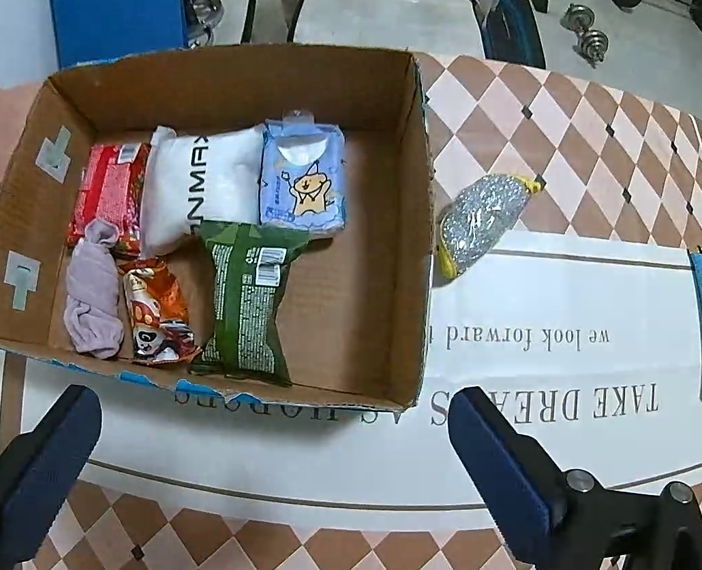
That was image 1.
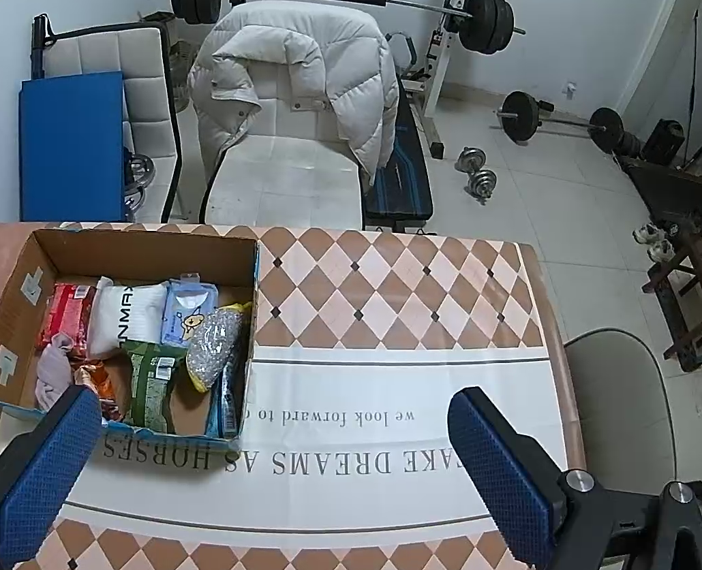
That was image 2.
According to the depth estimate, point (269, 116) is 1174 mm from the camera.
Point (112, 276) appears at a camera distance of 551 mm.
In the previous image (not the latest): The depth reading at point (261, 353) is 296 mm.
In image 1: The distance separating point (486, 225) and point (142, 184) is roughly 307 mm.
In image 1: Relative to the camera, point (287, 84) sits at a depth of 321 mm.
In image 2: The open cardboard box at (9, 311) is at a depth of 417 mm.
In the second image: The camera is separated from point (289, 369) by 549 mm.
